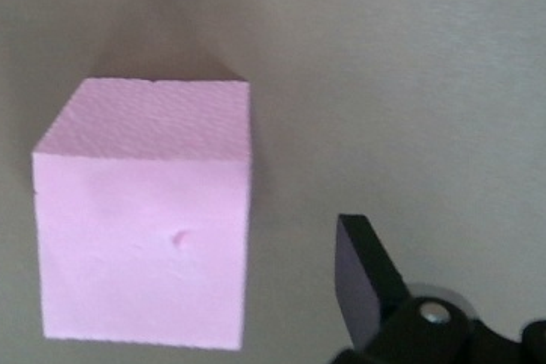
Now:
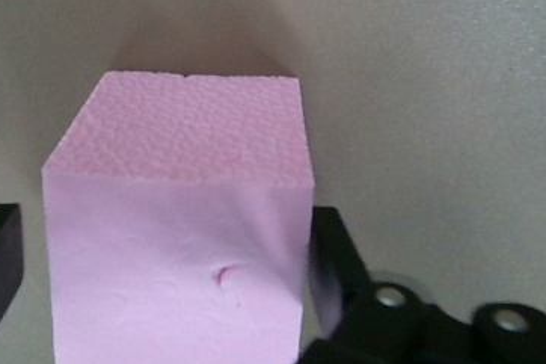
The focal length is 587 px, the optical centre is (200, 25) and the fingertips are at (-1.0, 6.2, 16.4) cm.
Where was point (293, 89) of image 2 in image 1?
[242, 91]
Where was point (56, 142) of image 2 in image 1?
[43, 133]
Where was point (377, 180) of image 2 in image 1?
[318, 168]
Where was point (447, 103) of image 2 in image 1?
[383, 101]
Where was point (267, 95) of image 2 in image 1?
[220, 96]
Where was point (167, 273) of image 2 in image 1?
[135, 238]
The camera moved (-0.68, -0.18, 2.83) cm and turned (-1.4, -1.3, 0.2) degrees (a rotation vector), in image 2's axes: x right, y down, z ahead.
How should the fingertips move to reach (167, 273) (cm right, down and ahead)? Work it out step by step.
Same point in image 1: (135, 238)
Lens distortion: small
With the camera's turn undone = (135, 238) rotated by (1.4, 1.3, -0.2) degrees = (150, 222)
Parallax in y = 222 - 273 = -51 px
Pixels from centre = 222 - 25 = 197 px
Depth = (focal length × move down - pixels from centre × move ahead) / parallax = (587 × (-0.18) - 197 × 2.83) / (-51) = (-105.66 - 557.51) / (-51) = -663.17 / (-51) = 13.0 cm
Right of the camera = (x - centre x) × depth / focal length = (167 - 200) × 13.0 / 587 = -0.7 cm
Down from the camera = (y - centre y) × depth / focal length = (273 - 25) × 13.0 / 587 = 5.5 cm
Offset = (right, down, depth) - fingertips = (-0.7, 5.5, 13.0) - (-1.0, 6.2, 16.4) = (0.3, -0.7, -3.4) cm
Between the fingers? maybe
